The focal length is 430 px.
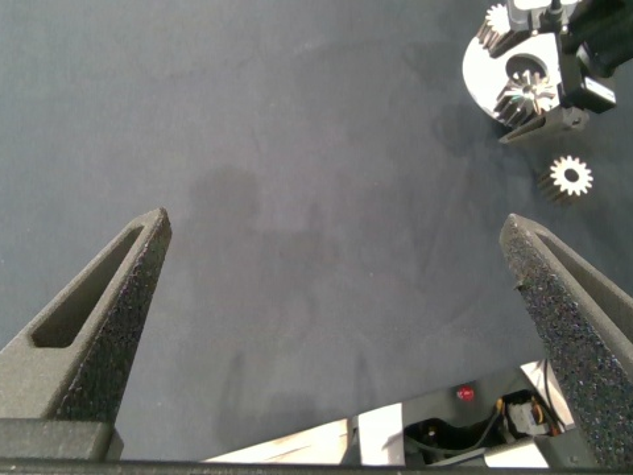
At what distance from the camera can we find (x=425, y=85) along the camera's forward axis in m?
0.468

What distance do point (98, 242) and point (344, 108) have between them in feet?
0.911

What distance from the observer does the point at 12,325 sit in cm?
35.8

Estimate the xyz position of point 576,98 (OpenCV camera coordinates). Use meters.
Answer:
(0.204, -0.109, 0.340)

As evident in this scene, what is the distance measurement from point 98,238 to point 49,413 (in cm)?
36.4

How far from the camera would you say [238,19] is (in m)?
0.475

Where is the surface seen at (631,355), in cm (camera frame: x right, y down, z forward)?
(5.7, 2.1, 7.9)

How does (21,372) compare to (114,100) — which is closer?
(21,372)

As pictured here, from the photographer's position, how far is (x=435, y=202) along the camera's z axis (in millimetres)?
428

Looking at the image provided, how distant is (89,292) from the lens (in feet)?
0.290

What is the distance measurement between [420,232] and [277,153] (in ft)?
0.527

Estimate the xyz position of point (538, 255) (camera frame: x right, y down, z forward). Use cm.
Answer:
(5.5, 0.4, 10.7)

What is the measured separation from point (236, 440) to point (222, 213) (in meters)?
0.200

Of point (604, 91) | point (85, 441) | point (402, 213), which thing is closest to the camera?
point (85, 441)

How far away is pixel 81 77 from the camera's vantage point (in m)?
0.436

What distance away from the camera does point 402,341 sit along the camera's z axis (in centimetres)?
38.5

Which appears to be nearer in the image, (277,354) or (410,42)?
(277,354)

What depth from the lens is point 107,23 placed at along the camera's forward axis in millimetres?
459

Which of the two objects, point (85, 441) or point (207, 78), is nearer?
point (85, 441)

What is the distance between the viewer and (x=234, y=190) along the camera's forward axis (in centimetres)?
41.4

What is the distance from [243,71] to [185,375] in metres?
0.312

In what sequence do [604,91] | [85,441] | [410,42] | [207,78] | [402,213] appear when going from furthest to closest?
[410,42] > [207,78] > [402,213] > [604,91] > [85,441]

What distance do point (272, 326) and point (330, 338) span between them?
0.052 meters
